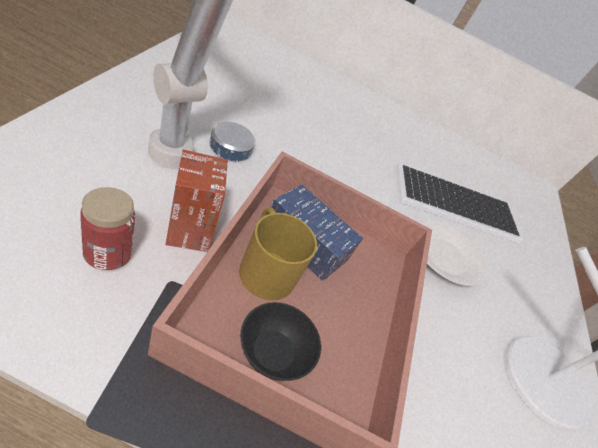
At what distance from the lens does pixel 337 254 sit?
623mm

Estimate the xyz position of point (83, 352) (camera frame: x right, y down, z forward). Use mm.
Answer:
(-253, 151, 474)

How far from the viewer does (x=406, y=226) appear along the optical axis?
2.416ft

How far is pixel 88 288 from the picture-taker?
52.8cm

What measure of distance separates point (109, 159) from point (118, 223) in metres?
0.24

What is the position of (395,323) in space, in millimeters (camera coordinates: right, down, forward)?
(149, 154, 634)

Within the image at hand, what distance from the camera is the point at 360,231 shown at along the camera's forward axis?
2.548ft

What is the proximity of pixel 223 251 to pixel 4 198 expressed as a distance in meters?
0.31

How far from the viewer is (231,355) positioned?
52.7 centimetres

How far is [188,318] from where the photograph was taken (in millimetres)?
541

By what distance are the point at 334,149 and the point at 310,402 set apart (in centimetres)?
61.8

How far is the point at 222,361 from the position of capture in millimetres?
444

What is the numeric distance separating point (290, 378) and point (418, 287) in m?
0.25

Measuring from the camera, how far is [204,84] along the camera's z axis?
0.64m

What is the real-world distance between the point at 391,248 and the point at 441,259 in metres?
0.11

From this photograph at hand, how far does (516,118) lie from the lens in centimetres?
113.4

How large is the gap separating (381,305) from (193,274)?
1.052ft

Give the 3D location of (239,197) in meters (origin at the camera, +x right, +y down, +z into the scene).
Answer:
(-0.106, -0.046, 0.734)
